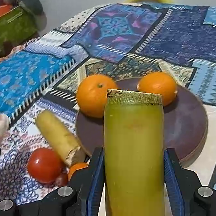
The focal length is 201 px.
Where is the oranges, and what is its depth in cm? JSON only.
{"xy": [93, 95], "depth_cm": 28.0}
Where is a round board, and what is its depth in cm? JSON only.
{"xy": [184, 124], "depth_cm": 28.7}
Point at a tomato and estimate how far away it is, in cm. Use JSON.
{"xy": [44, 165], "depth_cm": 22.5}
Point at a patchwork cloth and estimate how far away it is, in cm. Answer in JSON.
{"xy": [203, 43], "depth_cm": 45.6}
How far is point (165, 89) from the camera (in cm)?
29.4
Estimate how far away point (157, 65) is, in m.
0.425
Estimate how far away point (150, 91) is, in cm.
29.5
